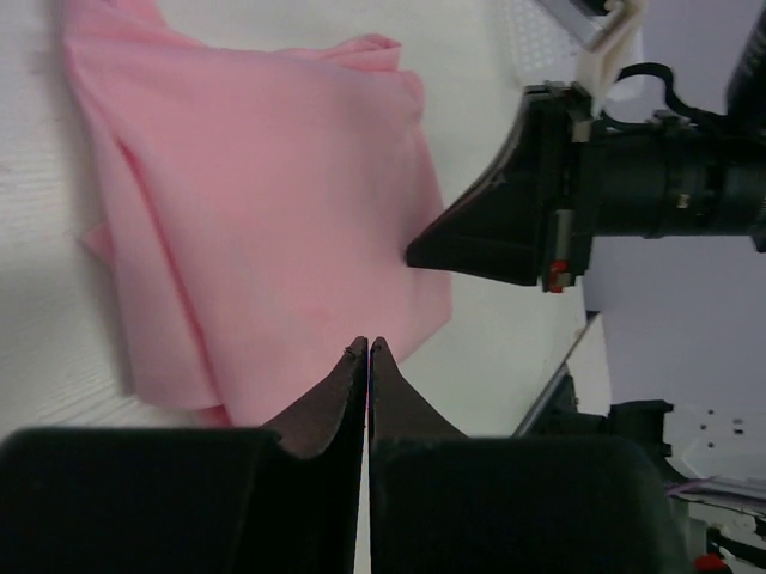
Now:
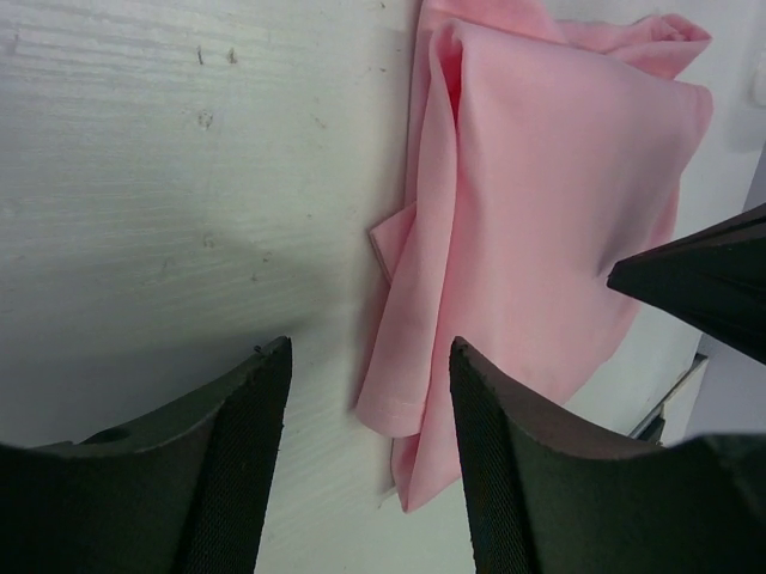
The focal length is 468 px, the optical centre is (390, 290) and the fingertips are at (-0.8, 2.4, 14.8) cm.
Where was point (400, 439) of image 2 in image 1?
[199, 411]
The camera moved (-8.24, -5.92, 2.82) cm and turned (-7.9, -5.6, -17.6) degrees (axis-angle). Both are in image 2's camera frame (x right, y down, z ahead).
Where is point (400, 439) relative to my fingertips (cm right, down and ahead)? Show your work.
Match in image 1: (199, 411)
Lens distortion: small
With the camera's turn undone = (199, 411) rotated by (7.9, 5.6, 17.6) degrees = (236, 289)
Shift in x = 236 - 400 = -164 px
Pixels from centre = 236 - 390 = -154 px
Depth = (focal length * move right - pixels from centre * move ahead) / shift = (468 * (-8.24) - (-154) * 2.82) / (-164) = (-3856.32 - (-434.28)) / (-164) = -3422.04 / (-164) = 20.9 cm
Right of the camera = (x - centre x) * depth / focal length = (400 - 390) * 20.9 / 468 = 0.4 cm
Down from the camera = (y - centre y) * depth / focal length = (439 - 290) * 20.9 / 468 = 6.7 cm
From the fingertips = (right, down, depth) - fingertips = (0.4, 6.7, 20.9) - (-0.8, 2.4, 14.8) = (1.2, 4.3, 6.1) cm
Between the fingers? no
